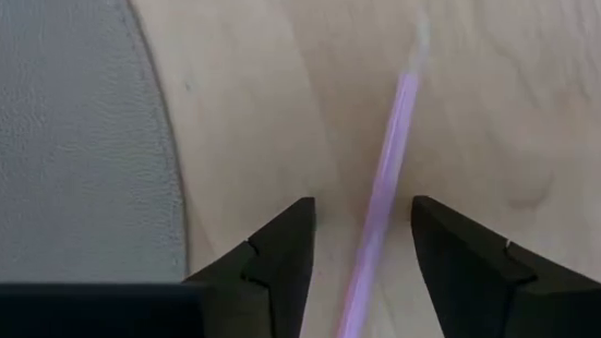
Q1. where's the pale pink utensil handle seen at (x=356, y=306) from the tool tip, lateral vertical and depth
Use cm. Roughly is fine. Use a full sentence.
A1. The gripper-frame move from the fingertips to the pale pink utensil handle seen at (x=356, y=306) is 0 centimeters left, 3 centimeters down and 0 centimeters back.

